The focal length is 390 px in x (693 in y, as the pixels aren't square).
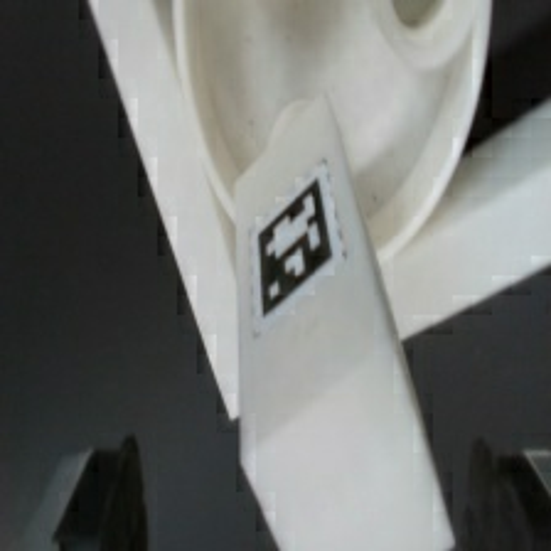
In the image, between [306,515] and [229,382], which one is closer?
[306,515]

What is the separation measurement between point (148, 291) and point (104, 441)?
64 millimetres

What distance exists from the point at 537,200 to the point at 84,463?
0.143 meters

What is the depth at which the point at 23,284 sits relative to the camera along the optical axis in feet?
0.647

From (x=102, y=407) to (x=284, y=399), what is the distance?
16.2 centimetres

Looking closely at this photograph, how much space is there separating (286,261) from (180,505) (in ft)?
0.509

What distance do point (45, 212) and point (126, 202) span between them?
4.1cm

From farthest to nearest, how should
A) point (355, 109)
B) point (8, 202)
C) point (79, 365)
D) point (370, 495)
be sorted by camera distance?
point (79, 365) > point (8, 202) > point (355, 109) > point (370, 495)

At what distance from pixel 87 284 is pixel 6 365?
0.201ft

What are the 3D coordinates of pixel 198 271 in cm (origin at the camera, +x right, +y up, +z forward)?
(-3.2, 0.0, 15.4)

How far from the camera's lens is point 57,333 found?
7.98 inches

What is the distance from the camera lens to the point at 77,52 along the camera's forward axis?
0.543 feet

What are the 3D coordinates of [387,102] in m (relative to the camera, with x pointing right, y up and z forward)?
(0.042, 0.037, 0.150)

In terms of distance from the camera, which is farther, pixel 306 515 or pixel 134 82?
pixel 134 82

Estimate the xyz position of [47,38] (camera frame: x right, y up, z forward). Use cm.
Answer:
(-9.8, 5.6, 16.5)

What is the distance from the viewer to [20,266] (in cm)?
19.5

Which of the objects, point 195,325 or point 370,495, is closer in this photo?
point 370,495

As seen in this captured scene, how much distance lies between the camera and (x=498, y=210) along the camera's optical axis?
136mm

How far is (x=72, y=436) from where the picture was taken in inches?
8.62

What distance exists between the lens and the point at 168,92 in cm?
13.7

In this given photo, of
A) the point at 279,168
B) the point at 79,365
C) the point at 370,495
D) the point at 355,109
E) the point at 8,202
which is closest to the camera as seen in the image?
the point at 370,495

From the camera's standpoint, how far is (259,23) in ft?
0.483

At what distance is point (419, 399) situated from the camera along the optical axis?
0.631 ft
